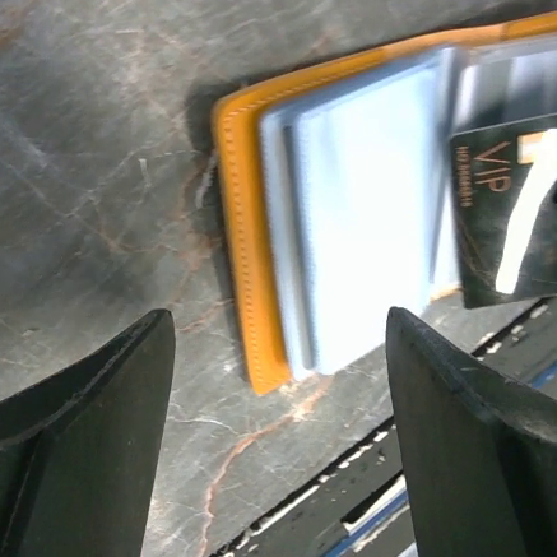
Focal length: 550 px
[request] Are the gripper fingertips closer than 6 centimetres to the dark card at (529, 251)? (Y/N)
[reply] N
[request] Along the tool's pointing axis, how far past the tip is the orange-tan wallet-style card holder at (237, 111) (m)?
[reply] 0.030 metres.
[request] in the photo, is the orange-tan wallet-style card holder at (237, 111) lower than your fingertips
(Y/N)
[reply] N.
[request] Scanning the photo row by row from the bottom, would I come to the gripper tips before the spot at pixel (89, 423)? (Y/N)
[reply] N.
